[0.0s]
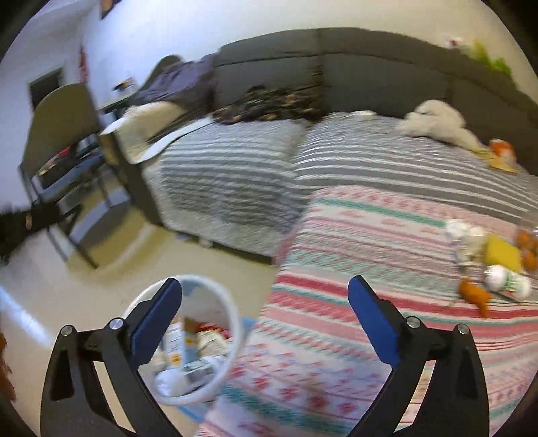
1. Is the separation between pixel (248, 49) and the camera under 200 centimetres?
yes
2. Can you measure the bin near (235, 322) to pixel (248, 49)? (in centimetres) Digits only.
112.4
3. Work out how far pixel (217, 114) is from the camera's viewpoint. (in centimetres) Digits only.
73.1
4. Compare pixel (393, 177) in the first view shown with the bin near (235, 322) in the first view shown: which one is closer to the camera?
bin near (235, 322) in the first view shown
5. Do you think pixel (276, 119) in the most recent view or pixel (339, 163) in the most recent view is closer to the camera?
pixel (339, 163) in the most recent view
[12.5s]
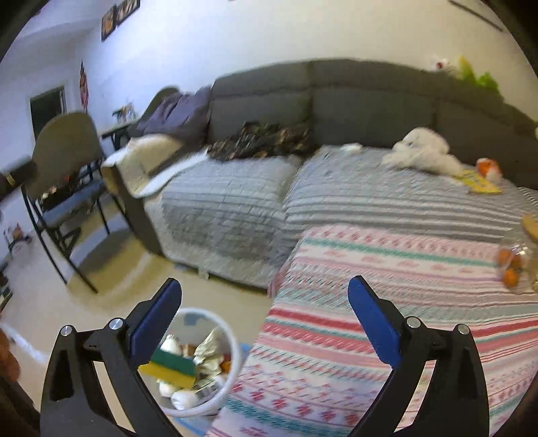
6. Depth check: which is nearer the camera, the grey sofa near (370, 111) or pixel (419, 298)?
pixel (419, 298)
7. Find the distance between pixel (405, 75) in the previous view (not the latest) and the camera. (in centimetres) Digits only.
52.6
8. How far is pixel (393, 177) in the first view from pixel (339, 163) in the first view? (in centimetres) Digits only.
11.3
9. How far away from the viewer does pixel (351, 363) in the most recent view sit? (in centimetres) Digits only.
19.4
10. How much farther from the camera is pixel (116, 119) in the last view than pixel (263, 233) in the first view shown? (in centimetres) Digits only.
95.8
